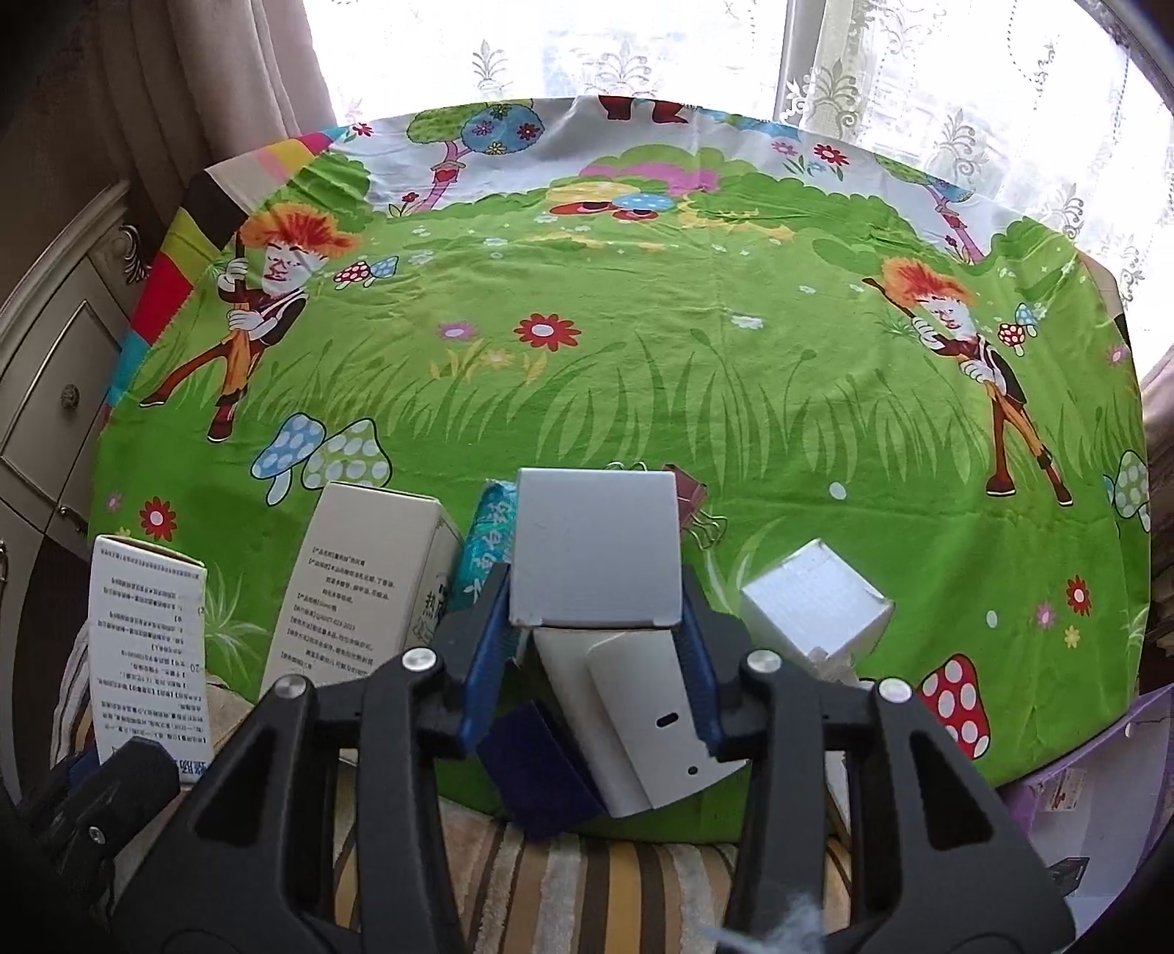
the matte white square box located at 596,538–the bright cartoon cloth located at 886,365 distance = 255 mm
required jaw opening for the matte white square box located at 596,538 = 39 mm
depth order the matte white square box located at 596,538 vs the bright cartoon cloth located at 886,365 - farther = the bright cartoon cloth
